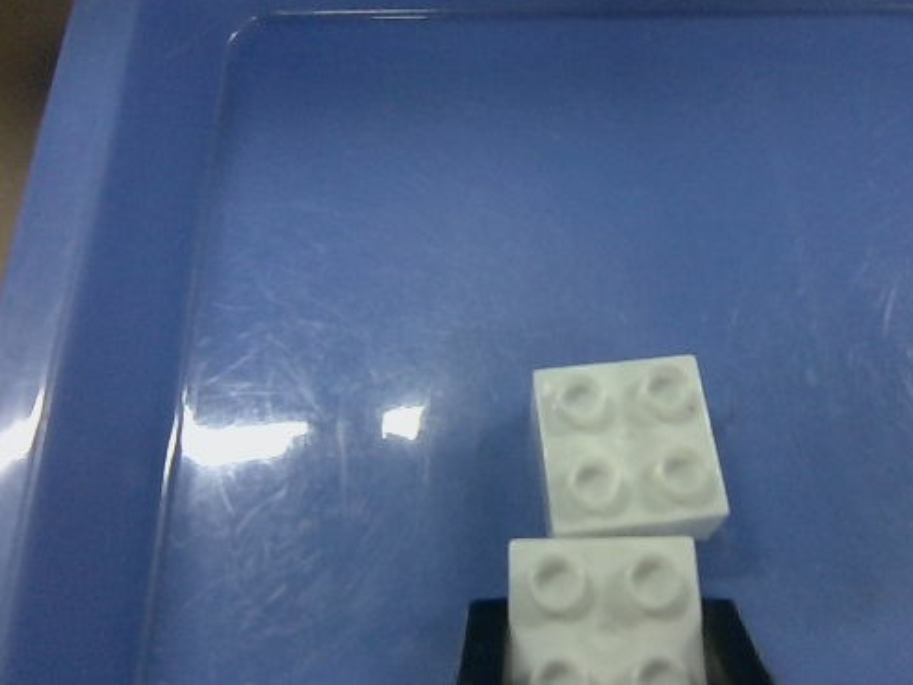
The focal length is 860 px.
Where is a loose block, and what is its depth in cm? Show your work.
Location: (628, 442)
Edges: (621, 362), (639, 536)
Apparent span = sqrt((639 - 621)^2 + (536 - 362)^2) = 175 px
Real span ≈ 3.3 cm
Distance = focal length * real span / apparent span = 860 * 3.3 / 175 = 16.2 cm
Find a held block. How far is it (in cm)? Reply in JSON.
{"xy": [607, 632], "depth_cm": 14.2}
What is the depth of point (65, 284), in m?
0.16
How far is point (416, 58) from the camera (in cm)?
22.6
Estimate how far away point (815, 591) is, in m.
0.17
